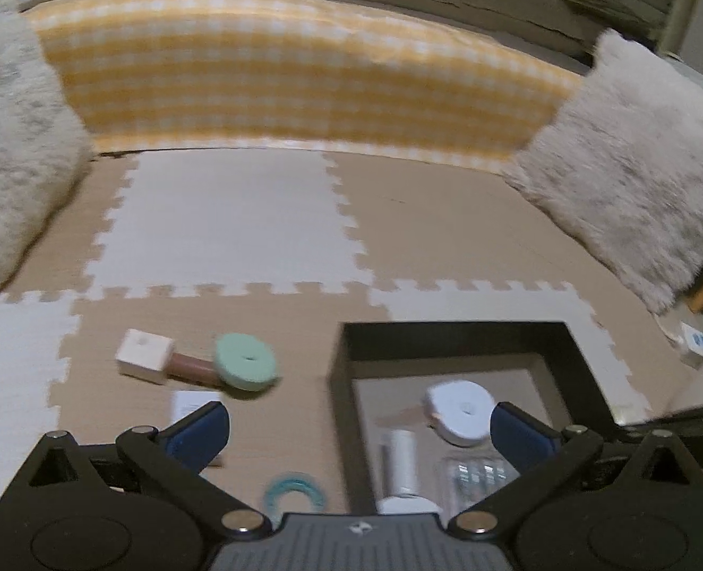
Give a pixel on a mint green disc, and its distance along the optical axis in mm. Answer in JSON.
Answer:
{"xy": [247, 360], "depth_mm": 280}

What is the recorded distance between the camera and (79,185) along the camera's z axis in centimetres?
43.5

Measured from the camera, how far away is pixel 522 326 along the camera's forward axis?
301 millimetres

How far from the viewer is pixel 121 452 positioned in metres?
0.079

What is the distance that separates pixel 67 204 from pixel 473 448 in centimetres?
52.9

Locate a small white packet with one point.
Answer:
(190, 403)

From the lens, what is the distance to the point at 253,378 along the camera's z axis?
273 mm

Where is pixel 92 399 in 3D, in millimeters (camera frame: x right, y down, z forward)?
(-201, 84, 249)

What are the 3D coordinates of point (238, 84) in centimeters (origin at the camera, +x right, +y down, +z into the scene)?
(-15.4, -27.6, 47.5)

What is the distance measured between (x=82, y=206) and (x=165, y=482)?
18.57 inches

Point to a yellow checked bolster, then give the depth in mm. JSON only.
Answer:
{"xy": [297, 80], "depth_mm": 484}

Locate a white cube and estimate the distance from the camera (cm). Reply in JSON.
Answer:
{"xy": [143, 356], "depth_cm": 26.6}

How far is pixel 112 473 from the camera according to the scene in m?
0.077

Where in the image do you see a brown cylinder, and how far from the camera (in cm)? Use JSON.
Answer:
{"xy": [190, 366], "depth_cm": 27.4}

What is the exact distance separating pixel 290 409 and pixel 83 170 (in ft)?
1.433

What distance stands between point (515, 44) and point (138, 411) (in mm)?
1867

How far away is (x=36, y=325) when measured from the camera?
0.916 feet

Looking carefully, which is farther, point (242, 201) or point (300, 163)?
point (300, 163)

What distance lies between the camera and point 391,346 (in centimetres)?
28.7

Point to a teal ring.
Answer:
[294, 496]

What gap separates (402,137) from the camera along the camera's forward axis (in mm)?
600

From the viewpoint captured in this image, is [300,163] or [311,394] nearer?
[311,394]

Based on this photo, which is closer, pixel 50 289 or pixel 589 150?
pixel 50 289
